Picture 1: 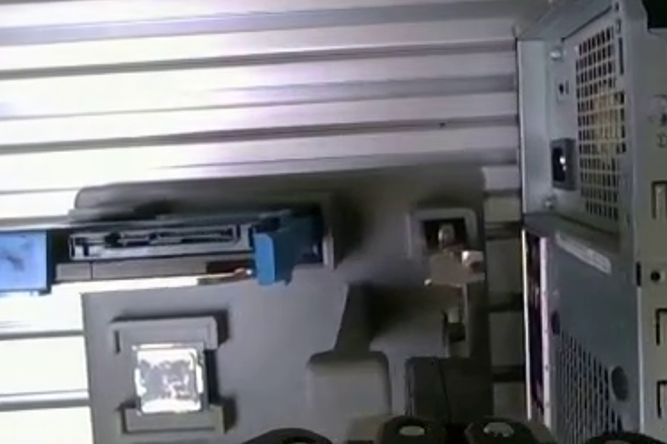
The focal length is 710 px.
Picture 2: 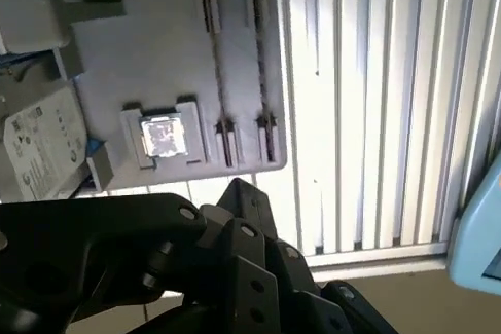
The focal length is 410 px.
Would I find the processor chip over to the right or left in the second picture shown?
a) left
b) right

a) left

